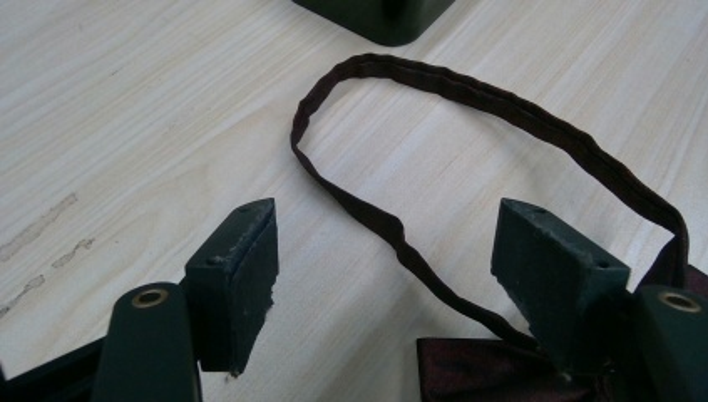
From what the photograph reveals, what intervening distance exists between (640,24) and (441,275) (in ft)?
0.63

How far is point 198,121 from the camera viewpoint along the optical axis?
0.19m

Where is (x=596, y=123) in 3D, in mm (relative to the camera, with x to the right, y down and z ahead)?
(118, -38, 176)

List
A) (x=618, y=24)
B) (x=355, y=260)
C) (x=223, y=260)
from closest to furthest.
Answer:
(x=223, y=260) → (x=355, y=260) → (x=618, y=24)

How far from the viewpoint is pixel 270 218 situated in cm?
9.1

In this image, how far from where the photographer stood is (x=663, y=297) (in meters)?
0.06

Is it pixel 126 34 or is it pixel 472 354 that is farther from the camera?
pixel 126 34

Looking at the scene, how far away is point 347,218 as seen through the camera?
0.16 metres

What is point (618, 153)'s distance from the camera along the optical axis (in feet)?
0.55

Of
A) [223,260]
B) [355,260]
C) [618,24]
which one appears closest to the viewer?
[223,260]

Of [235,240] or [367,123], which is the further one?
[367,123]

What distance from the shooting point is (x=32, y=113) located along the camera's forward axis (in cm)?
19.3

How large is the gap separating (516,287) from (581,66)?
0.522 ft

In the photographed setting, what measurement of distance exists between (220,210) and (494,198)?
4.81 inches

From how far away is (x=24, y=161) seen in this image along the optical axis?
179 mm

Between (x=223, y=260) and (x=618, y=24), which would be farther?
(x=618, y=24)

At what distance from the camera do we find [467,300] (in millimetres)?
139

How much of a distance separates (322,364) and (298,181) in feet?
0.26

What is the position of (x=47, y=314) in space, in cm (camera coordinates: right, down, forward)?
(-12.3, 4.5, 14.5)

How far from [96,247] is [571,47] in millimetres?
258

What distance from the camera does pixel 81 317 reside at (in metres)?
0.14

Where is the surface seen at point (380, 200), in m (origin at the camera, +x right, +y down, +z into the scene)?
(0.012, 0.000, 0.162)

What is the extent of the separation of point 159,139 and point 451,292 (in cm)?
15.6
